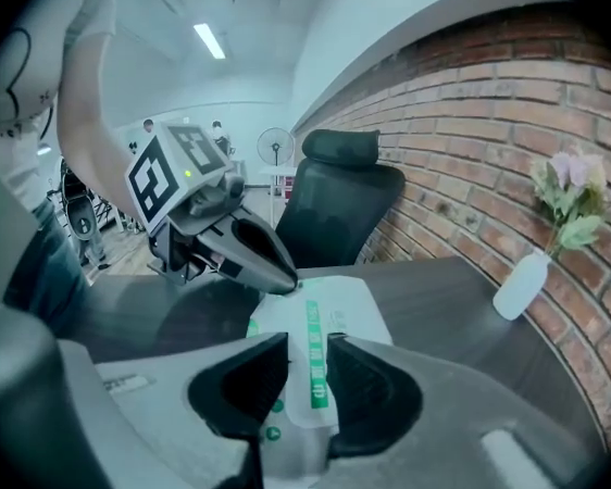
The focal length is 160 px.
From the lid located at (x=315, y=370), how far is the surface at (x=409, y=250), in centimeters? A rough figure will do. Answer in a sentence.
The 3D distance between the lid located at (x=315, y=370) and the surface at (x=409, y=250) comes to 57 cm.
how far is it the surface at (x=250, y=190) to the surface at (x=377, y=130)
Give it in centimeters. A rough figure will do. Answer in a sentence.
The actual distance between the surface at (x=250, y=190) and the surface at (x=377, y=130) is close to 345 cm.
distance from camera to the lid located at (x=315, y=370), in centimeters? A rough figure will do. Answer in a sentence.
The photo places the lid located at (x=315, y=370) at a depth of 10 cm.
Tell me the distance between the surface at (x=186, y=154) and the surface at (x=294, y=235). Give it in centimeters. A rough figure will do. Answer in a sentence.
The surface at (x=186, y=154) and the surface at (x=294, y=235) sit about 68 cm from each other.
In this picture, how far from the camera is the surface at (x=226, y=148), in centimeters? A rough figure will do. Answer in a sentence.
The range from the camera to the surface at (x=226, y=148) is 260 cm.
